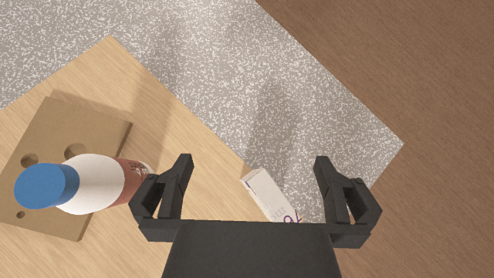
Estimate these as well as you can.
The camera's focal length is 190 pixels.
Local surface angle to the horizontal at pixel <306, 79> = 0 deg
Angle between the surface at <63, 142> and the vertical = 89 deg
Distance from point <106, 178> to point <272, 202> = 6 inches
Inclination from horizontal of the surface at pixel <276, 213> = 1 deg
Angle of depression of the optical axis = 77 deg
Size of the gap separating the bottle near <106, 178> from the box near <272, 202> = 5 inches
